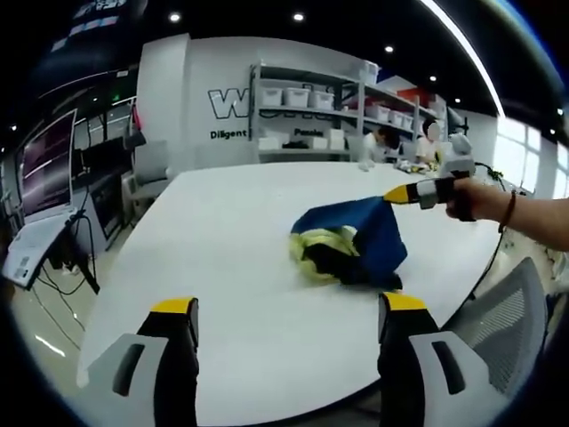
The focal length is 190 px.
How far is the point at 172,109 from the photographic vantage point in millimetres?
1822

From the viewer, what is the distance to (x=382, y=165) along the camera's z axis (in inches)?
56.15

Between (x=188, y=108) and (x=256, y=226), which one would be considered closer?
(x=256, y=226)

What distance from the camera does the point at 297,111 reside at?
241.5cm

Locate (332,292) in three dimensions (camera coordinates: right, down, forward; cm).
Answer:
(7.0, 12.5, 27.5)

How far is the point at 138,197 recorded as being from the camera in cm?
150.0

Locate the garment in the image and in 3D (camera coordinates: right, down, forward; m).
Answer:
(351, 242), at (0.107, 0.050, 0.306)

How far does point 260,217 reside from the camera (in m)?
0.502

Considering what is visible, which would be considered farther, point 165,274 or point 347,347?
point 165,274

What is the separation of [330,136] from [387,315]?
8.898ft

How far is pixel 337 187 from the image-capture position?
770 mm

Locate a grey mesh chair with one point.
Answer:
[498,325]

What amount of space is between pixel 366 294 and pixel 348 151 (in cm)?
256.9

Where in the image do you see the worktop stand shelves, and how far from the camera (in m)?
[307,111], 2.228 m

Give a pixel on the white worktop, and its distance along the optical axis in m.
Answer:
(222, 231), 0.429 m

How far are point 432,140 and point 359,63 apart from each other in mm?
1594

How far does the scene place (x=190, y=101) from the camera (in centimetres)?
205.2

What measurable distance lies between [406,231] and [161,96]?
9.178 feet

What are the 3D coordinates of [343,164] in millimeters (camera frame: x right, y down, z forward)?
(400, -356, 1299)

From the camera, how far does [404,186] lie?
0.883 feet

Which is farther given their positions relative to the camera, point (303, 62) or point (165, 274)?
point (303, 62)
